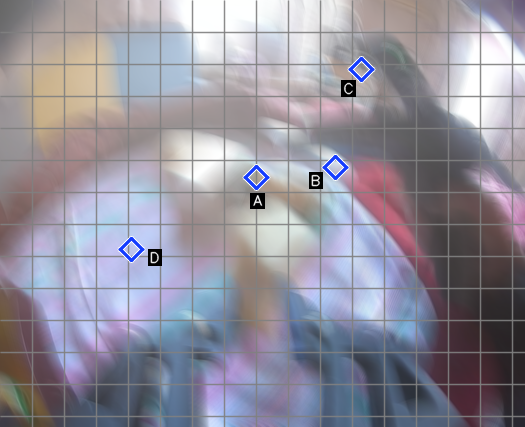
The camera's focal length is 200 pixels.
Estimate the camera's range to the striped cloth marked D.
~18.2 centimeters
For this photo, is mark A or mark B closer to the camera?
mark B
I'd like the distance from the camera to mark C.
~134.2 centimeters
